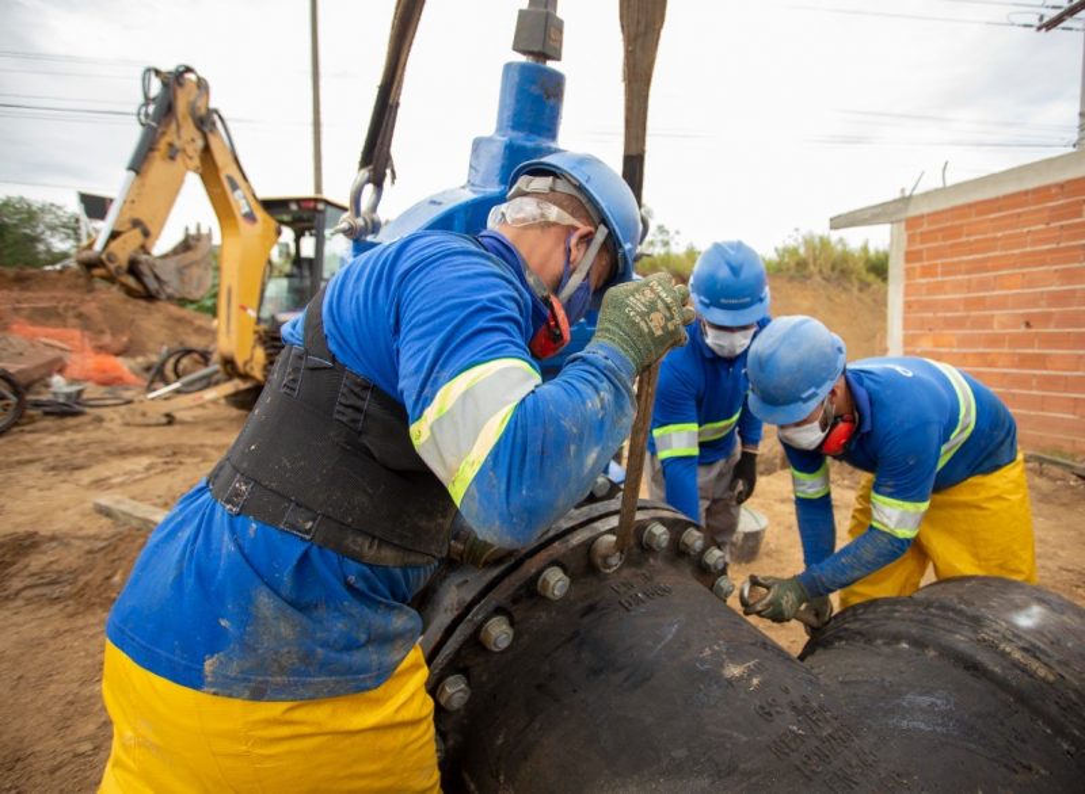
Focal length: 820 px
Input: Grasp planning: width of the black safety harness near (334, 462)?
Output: 29.6 cm.
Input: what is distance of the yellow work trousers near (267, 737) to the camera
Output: 99.6 cm.
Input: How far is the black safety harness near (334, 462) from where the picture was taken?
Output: 101.0 cm.
